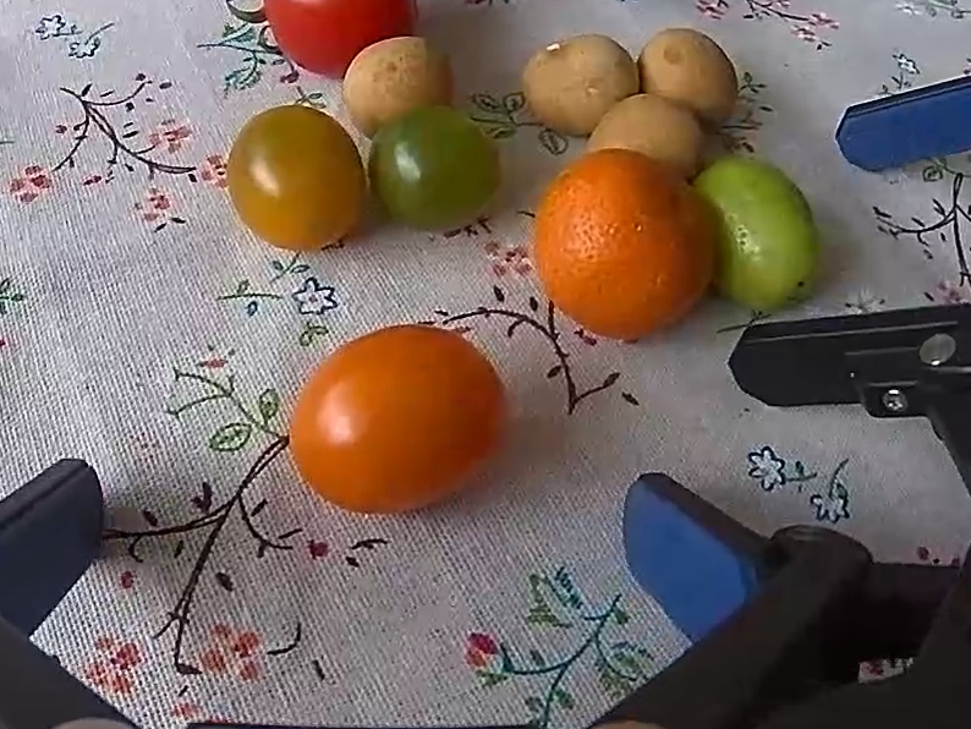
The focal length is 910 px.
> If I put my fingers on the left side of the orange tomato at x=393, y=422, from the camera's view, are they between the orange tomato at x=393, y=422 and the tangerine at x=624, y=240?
no
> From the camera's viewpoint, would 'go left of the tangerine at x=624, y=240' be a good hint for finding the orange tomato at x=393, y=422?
yes
